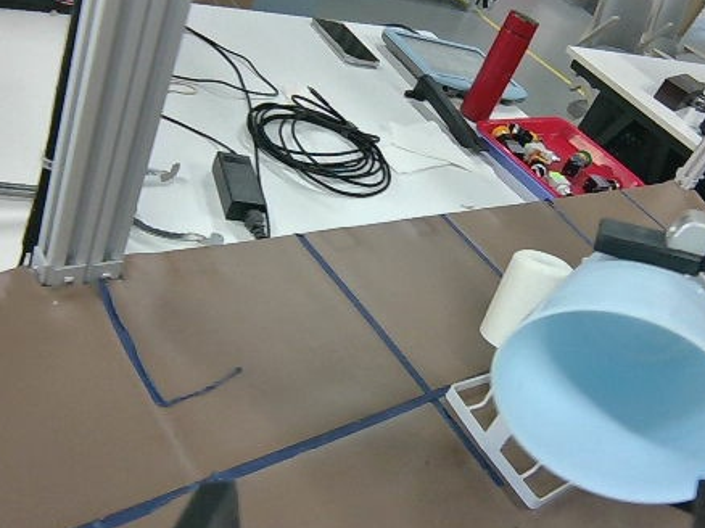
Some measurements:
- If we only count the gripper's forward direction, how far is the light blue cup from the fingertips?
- 14.5 cm
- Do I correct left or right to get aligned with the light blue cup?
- right
